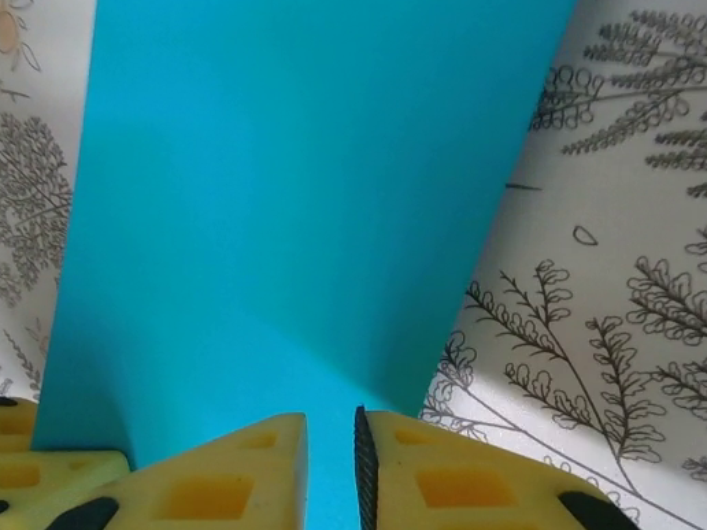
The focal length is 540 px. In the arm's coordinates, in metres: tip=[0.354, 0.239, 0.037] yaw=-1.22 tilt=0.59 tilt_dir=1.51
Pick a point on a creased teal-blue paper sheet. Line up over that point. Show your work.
Creased teal-blue paper sheet: pixel (317, 74)
Going straight down, the gripper lands at: (378, 393)
Offset right in the picture ~ -0.009 m
Offset up in the picture ~ 0.062 m
Picture right, in the arm's axes = (cos(yaw), sin(yaw)) = (cos(-1.22), sin(-1.22)) = (0.344, -0.939)
Picture up, in the arm's axes = (-sin(yaw), cos(yaw)) = (0.939, 0.344)
Move = offset right * picture right + offset up * picture up = -0.009 * (0.344, -0.939) + 0.062 * (0.939, 0.344) = (0.055, 0.030) m
Goal = tip + move = (0.354, 0.239) + (0.055, 0.030) = (0.409, 0.269) m
Length of the move = sqrt(0.055**2 + 0.030**2) = 0.063 m
Lined up to begin with (within 0.02 m)? 0.063 >= 0.02, so no
